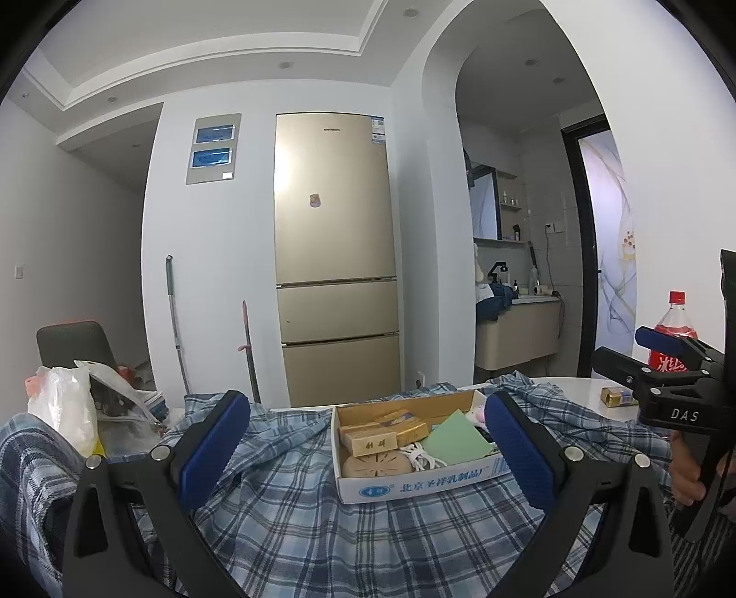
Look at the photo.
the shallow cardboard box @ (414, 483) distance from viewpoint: 0.25 meters
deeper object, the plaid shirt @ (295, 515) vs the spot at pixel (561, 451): The plaid shirt @ (295, 515)
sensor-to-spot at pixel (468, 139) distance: 1.87 meters
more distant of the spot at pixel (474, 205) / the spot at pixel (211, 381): The spot at pixel (474, 205)
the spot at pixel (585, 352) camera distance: 1.65 meters
